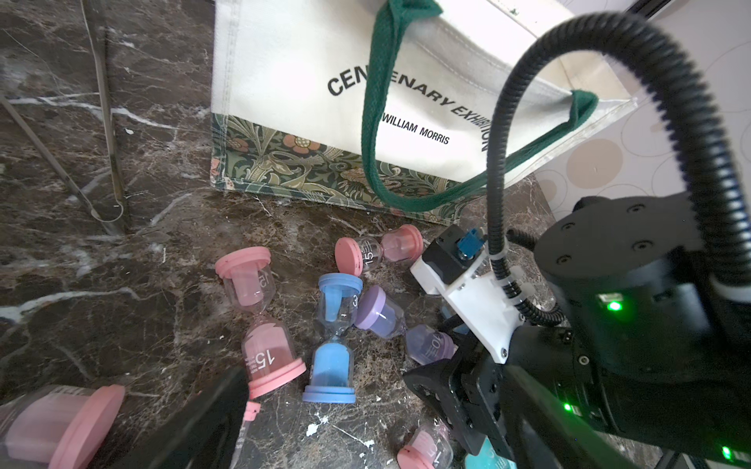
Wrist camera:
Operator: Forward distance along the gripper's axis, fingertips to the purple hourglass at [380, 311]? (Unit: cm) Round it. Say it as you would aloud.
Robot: Thirteen centimetres
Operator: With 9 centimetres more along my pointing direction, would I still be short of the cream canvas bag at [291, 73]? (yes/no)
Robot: Yes
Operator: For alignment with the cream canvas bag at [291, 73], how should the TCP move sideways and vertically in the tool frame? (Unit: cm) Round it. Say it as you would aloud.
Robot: Left by six centimetres and up by ten centimetres
